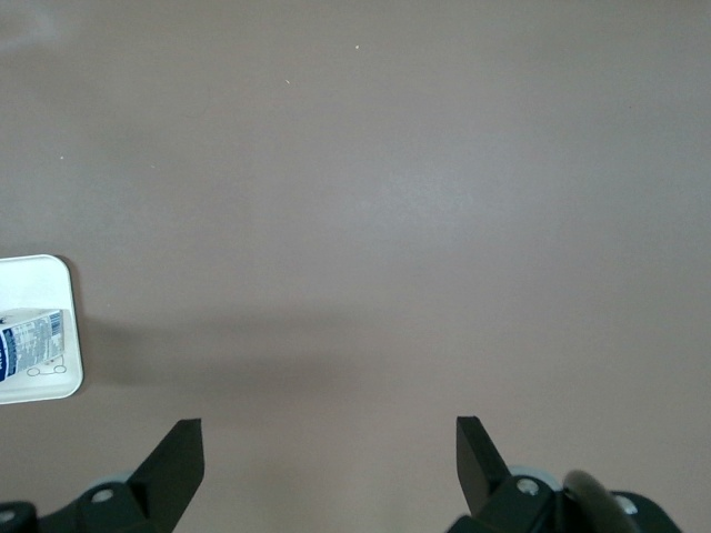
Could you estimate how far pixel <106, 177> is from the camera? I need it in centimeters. Depth: 64 centimeters.
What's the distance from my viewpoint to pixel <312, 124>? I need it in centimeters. Roughly 64 centimeters from the viewpoint.
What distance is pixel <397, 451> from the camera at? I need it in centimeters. Somewhere near 67 centimeters.
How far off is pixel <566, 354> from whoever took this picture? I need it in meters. Close to 0.66 meters.
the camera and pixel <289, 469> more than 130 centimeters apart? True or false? false
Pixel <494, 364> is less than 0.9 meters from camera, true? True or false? true
